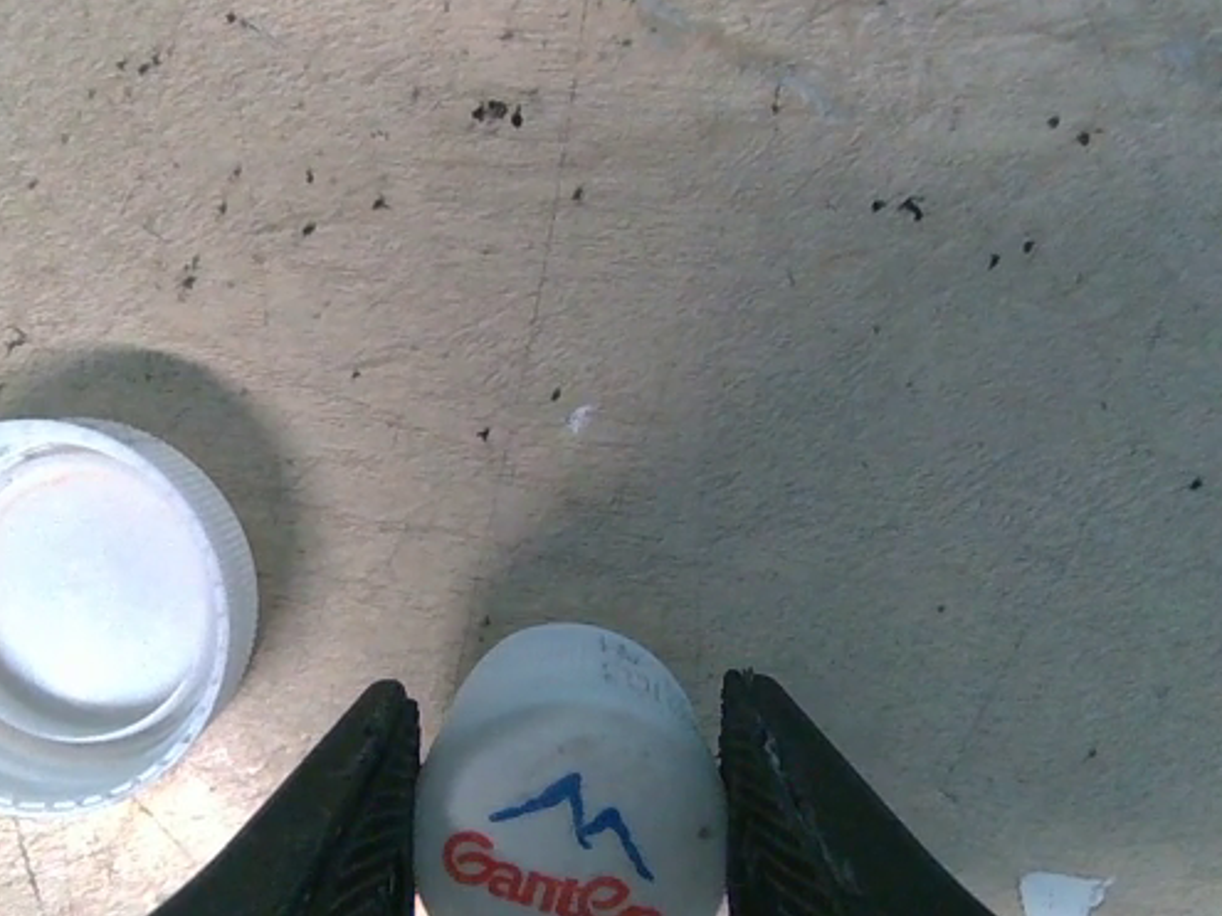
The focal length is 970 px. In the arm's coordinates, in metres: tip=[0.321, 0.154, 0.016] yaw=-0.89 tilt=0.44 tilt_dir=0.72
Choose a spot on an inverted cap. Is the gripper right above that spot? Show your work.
Inverted cap: pixel (48, 611)
Where the gripper would land: (573, 731)
Error right in the picture ≈ -0.058 m
Error up in the picture ≈ 0.010 m
Picture right, in the arm's axes = (cos(yaw), sin(yaw)) = (cos(-0.89), sin(-0.89)) = (0.629, -0.777)
Picture up, in the arm's axes = (-sin(yaw), cos(yaw)) = (0.777, 0.629)
Move = error right × picture right + error up × picture up = -0.058 × (0.629, -0.777) + 0.010 × (0.777, 0.629) = (-0.029, 0.051) m
Goal = tip + move = (0.321, 0.154) + (-0.029, 0.051) = (0.292, 0.205) m
Length of the move = √((-0.029)² + 0.051²) = 0.059 m
Lined up (within 0.02 m)? 0.059 ≥ 0.02, so no
